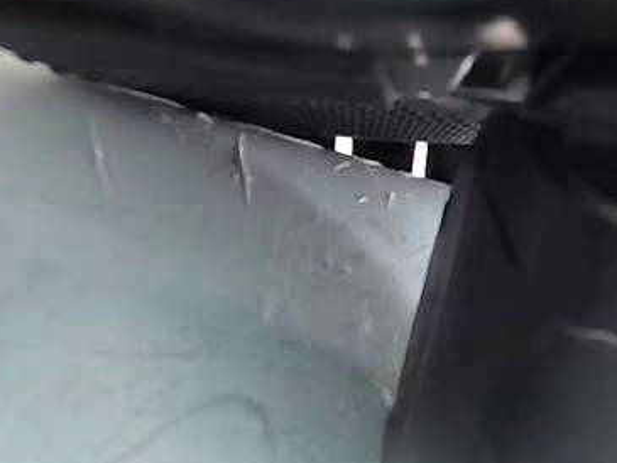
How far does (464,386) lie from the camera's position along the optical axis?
0.194 feet

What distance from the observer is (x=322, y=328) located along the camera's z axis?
0.10 metres

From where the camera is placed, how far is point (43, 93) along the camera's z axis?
4.34 inches

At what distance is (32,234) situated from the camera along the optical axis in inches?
3.91

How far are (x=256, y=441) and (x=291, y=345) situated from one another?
1.7 cm

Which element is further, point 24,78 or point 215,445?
point 24,78

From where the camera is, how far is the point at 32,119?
10.8 centimetres

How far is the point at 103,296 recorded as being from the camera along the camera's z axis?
9.5cm

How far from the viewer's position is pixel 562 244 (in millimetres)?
47

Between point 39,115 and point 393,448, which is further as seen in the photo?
point 39,115

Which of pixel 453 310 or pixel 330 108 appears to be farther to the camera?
pixel 330 108

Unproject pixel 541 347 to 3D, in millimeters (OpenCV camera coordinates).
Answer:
(24, 12, 50)

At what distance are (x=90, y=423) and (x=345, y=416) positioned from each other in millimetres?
41

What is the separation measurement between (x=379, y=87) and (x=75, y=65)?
4.0cm

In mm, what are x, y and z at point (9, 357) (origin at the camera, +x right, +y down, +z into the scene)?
(-48, 21, 91)

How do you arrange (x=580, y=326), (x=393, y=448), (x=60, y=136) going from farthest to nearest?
1. (x=60, y=136)
2. (x=393, y=448)
3. (x=580, y=326)

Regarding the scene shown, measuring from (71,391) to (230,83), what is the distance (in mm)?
57

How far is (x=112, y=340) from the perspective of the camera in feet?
0.30

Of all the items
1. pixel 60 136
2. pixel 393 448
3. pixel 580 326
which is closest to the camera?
pixel 580 326

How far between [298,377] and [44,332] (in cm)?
4.2

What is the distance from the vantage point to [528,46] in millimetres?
50

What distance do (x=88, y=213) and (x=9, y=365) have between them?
1.13 inches

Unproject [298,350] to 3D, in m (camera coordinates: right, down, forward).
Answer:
(-0.002, 0.022, 0.094)
